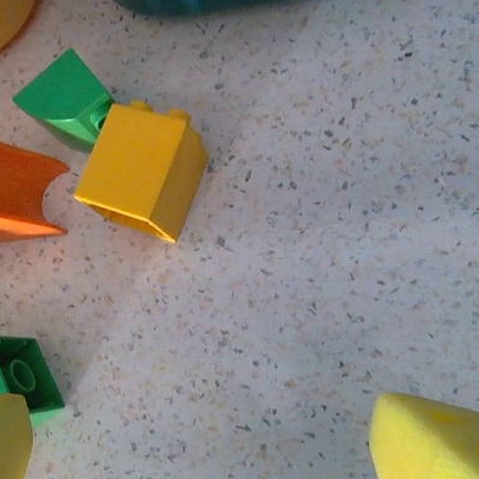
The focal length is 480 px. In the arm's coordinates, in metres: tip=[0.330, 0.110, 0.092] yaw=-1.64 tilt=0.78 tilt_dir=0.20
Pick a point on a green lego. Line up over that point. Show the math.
Green lego: at (10, 373)
Where the gripper would land: (256, 400)
Gap right in the image ≈ -0.083 m
Gap up in the image ≈ 0.010 m
Image right, in the arm's axes = (cos(yaw), sin(yaw)) = (cos(-1.64), sin(-1.64)) = (-0.069, -0.998)
Image up, in the arm's axes = (-sin(yaw), cos(yaw)) = (0.998, -0.069)
Move = gap right × image right + gap up × image up = -0.083 × (-0.069, -0.998) + 0.010 × (0.998, -0.069) = (0.016, 0.082) m
New position = tip + move = (0.330, 0.110) + (0.016, 0.082) = (0.346, 0.192) m
Length of the move = √(0.016² + 0.082²) = 0.084 m
Already lined up (within 0.02 m)? 0.084 ≥ 0.02, so no
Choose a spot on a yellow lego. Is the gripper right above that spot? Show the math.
Yellow lego: at (141, 171)
Where the gripper would land: (256, 400)
Gap right in the image ≈ -0.031 m
Gap up in the image ≈ 0.077 m
Image right, in the arm's axes = (cos(yaw), sin(yaw)) = (cos(-1.64), sin(-1.64)) = (-0.069, -0.998)
Image up, in the arm's axes = (-sin(yaw), cos(yaw)) = (0.998, -0.069)
Move = gap right × image right + gap up × image up = -0.031 × (-0.069, -0.998) + 0.077 × (0.998, -0.069) = (0.079, 0.026) m
New position = tip + move = (0.330, 0.110) + (0.079, 0.026) = (0.409, 0.136) m
Length of the move = √(0.079² + 0.026²) = 0.083 m
Lined up (within 0.02 m)? 0.083 ≥ 0.02, so no
